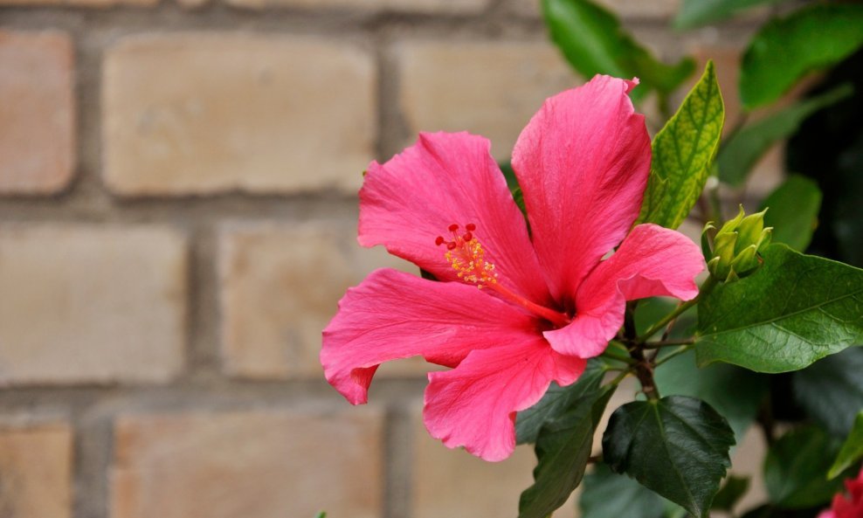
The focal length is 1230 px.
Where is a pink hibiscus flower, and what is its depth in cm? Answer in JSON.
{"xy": [507, 265], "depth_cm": 41.3}
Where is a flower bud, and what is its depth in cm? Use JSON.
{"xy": [736, 245], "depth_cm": 38.9}
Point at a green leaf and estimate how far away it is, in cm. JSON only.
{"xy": [685, 154], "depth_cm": 39.6}
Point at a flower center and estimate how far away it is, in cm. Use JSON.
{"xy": [485, 272], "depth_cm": 40.0}
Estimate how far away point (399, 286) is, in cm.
38.9
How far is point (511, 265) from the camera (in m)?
0.414
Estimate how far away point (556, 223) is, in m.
0.397
